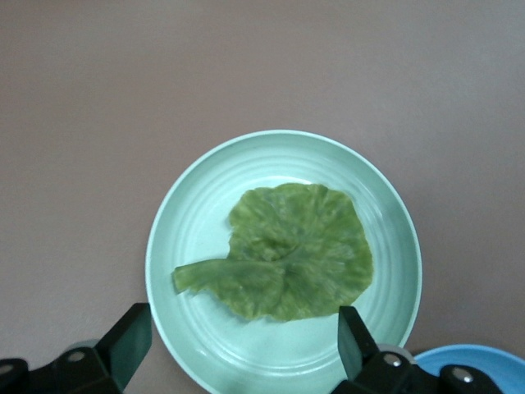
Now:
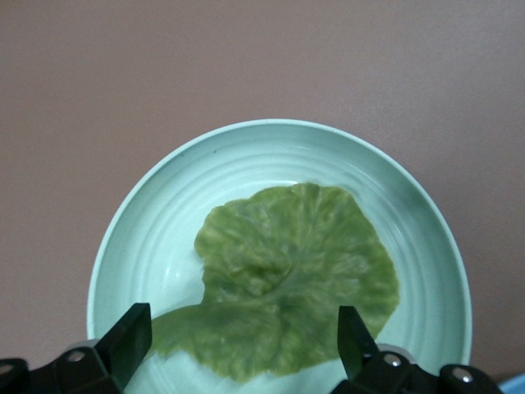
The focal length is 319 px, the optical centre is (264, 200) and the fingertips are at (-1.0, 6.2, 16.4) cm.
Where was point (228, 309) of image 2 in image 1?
[248, 265]
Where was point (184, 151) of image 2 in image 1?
[232, 143]
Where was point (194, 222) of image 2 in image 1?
[228, 198]
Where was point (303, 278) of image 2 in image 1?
[305, 254]
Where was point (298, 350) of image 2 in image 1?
[292, 305]
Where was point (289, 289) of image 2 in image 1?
[293, 260]
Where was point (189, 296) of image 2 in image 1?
[218, 253]
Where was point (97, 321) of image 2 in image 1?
[152, 258]
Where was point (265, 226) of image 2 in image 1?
[282, 211]
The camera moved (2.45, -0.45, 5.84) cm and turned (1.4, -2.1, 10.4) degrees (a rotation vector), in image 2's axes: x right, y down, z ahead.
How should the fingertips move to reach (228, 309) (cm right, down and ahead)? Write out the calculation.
Same point in image 1: (248, 265)
Lens distortion: small
Corrected for the turn = (248, 265) rotated by (-1.4, 2.1, -10.4) degrees = (272, 274)
Parallax in x = 272 - 228 = 44 px
Pixels from centre = 272 - 264 = 8 px
Depth = (focal length * move right - pixels from centre * move ahead) / parallax = (319 * 2.45 - 8 * 5.84) / 44 = (781.55 - 46.72) / 44 = 734.83 / 44 = 16.7 cm
Right of the camera = (x - centre x) * depth / focal length = (228 - 264) * 16.7 / 319 = -1.9 cm
Down from the camera = (y - centre y) * depth / focal length = (309 - 200) * 16.7 / 319 = 5.7 cm
Offset = (right, down, depth) - fingertips = (-1.9, 5.7, 16.7) - (-1.0, 6.2, 16.4) = (-0.9, -0.5, 0.3) cm
Between the fingers? yes
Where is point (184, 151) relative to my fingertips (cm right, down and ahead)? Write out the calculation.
Same point in image 1: (232, 143)
Lens distortion: small
Corrected for the turn = (232, 143) rotated by (-1.4, 2.1, -10.4) degrees = (235, 157)
Parallax in x = 235 - 184 = 51 px
Pixels from centre = 235 - 264 = -29 px
Depth = (focal length * move right - pixels from centre * move ahead) / parallax = (319 * 2.45 - (-29) * 5.84) / 51 = (781.55 - (-169.36)) / 51 = 950.91 / 51 = 18.6 cm
Right of the camera = (x - centre x) * depth / focal length = (184 - 264) * 18.6 / 319 = -4.7 cm
Down from the camera = (y - centre y) * depth / focal length = (151 - 200) * 18.6 / 319 = -2.9 cm
Offset = (right, down, depth) - fingertips = (-4.7, -2.9, 18.6) - (-1.0, 6.2, 16.4) = (-3.7, -9.1, 2.2) cm
Between the fingers? no
